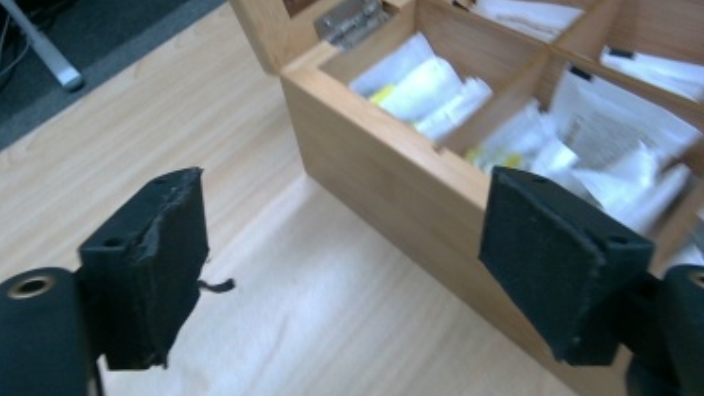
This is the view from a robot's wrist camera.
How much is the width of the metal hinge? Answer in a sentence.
The real width of the metal hinge is roughly 1.9 centimeters.

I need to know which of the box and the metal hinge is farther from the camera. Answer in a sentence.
Of the box and the metal hinge, the more remote from the camera is the metal hinge.

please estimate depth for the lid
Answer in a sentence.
Relative to the camera, the lid sits at a depth of 17.4 centimeters.

